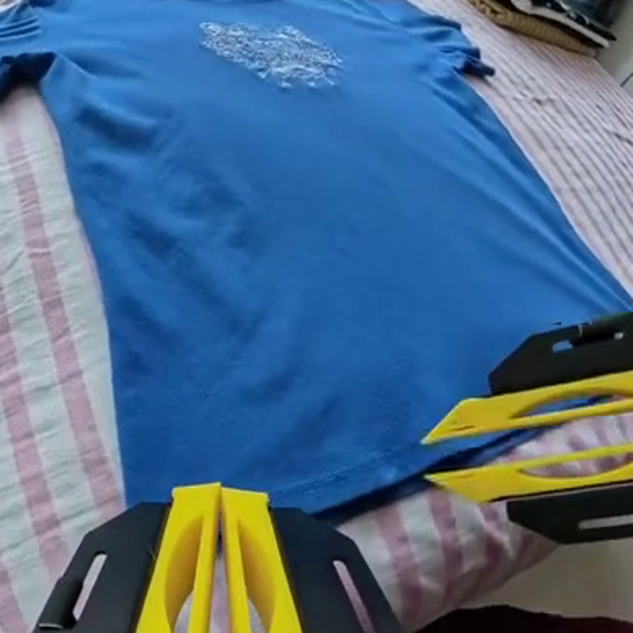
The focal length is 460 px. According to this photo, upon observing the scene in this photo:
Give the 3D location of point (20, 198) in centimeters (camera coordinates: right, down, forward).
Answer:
(-24.5, -12.3, 35.5)

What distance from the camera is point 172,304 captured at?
0.338 meters

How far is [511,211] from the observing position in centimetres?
55.2

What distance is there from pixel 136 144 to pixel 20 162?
4.31 inches

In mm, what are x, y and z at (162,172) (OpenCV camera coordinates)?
(-130, -137, 407)

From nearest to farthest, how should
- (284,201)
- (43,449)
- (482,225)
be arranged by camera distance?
(43,449) → (284,201) → (482,225)

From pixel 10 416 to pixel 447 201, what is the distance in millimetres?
467

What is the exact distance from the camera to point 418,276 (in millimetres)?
433

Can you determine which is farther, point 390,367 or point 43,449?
point 390,367

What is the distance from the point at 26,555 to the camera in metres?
0.212

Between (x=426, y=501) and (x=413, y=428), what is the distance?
5.7 centimetres

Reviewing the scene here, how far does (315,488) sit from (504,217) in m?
0.403

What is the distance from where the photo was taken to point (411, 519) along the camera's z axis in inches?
12.20

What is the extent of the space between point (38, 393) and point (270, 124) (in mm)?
347

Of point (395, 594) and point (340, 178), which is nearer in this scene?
point (395, 594)

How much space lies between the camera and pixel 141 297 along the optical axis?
0.332 meters

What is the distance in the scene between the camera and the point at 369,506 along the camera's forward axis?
0.304 metres

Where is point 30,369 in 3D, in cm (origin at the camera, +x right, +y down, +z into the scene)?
(-19.8, 2.6, 28.1)

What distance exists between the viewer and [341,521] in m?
0.292

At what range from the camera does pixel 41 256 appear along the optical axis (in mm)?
331

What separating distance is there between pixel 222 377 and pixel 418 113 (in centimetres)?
45.6

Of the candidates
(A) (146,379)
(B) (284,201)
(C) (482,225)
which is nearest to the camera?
(A) (146,379)

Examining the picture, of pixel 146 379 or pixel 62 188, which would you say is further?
pixel 62 188
